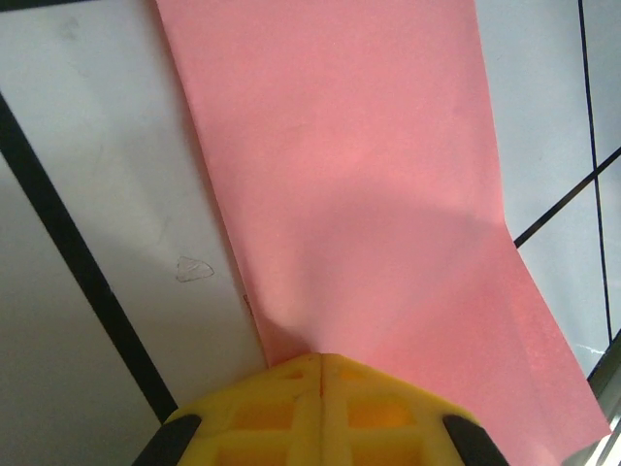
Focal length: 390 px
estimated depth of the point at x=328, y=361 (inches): 3.4
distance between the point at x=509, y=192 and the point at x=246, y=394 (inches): 4.2
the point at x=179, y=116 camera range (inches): 2.6
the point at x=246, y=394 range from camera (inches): 2.8
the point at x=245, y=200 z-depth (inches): 2.9
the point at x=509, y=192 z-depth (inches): 5.0
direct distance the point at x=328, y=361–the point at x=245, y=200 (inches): 1.6
